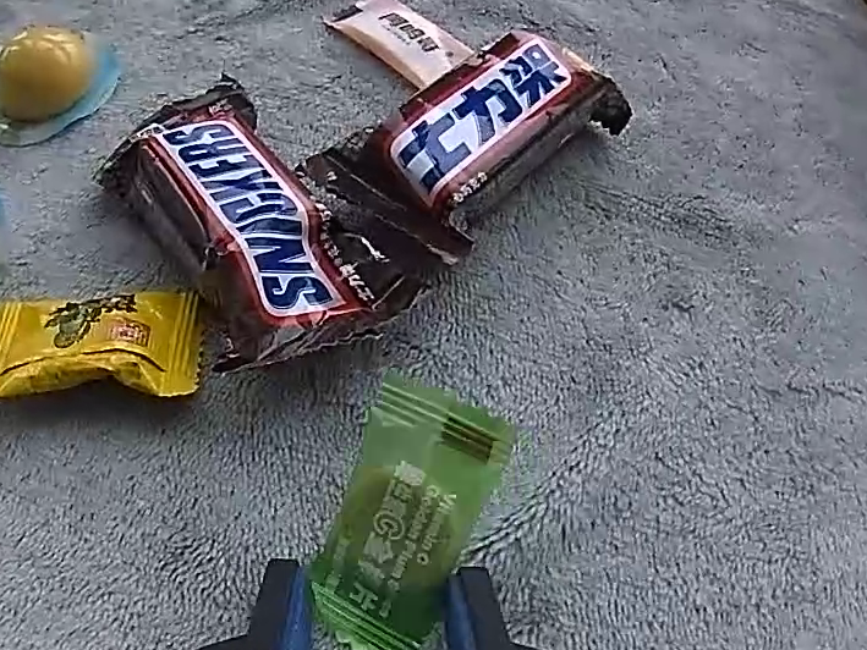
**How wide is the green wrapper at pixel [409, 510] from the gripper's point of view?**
2.1cm

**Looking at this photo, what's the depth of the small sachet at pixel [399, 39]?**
17.9cm

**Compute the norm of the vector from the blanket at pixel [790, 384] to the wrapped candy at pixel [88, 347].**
14.2cm

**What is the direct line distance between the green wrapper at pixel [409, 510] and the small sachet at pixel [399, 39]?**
12.8cm

